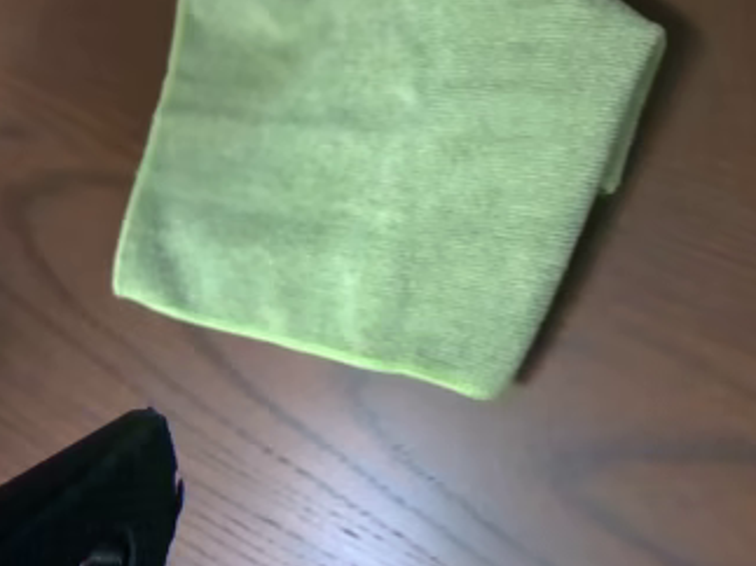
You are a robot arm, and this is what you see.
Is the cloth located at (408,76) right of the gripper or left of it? Left
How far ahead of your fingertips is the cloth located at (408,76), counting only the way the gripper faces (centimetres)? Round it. 24 centimetres
